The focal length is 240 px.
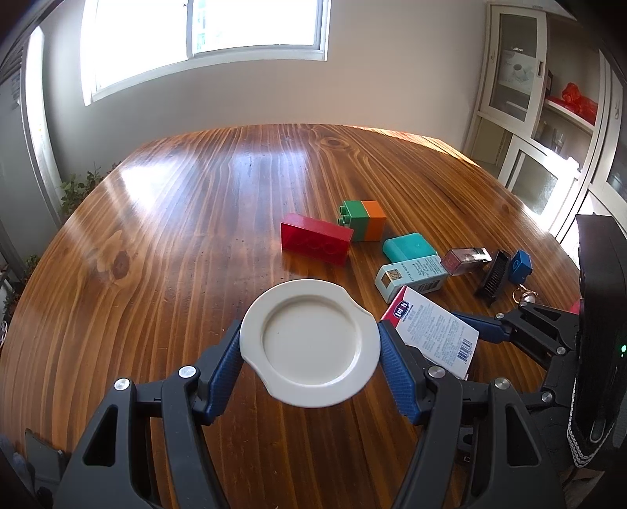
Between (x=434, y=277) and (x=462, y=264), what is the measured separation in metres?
0.030

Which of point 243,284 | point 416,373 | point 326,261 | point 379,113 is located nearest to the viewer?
point 416,373

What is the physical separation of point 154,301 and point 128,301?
31 mm

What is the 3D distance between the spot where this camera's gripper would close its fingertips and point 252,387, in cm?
6.1

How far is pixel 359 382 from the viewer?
92 mm

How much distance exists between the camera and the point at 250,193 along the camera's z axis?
30.8 cm

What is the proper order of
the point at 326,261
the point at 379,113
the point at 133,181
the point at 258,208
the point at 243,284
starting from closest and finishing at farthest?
the point at 243,284, the point at 326,261, the point at 258,208, the point at 133,181, the point at 379,113

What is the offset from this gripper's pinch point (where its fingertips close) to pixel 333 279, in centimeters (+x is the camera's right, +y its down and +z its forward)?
(2.1, -1.9, 7.9)

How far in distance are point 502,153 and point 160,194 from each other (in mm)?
1962

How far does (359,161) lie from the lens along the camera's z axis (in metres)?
0.414

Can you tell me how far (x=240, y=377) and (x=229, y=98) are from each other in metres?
1.200

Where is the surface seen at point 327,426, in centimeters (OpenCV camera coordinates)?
(1.1, 10.3, 12.3)

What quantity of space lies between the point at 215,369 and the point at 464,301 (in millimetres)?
220

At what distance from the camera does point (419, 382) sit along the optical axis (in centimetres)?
6.9

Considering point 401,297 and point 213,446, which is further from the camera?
point 401,297

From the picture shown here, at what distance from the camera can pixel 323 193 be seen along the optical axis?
0.315 metres

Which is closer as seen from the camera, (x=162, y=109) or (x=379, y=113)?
(x=162, y=109)

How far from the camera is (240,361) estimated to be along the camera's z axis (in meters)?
0.102

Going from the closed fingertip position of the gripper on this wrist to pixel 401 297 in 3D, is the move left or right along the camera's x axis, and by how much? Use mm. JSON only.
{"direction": "right", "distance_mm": 69}

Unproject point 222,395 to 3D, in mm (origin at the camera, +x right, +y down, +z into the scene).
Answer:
(-33, 50, 76)

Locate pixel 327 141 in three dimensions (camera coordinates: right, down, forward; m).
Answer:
(0.039, -0.267, 0.487)

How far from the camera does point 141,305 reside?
0.173 m

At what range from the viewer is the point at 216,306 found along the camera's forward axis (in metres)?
0.181

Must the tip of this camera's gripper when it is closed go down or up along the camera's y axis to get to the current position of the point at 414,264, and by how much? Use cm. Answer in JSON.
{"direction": "up", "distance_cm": 3.2}

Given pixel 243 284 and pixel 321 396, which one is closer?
pixel 321 396

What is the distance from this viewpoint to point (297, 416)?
0.127 metres

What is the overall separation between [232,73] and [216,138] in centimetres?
68.2
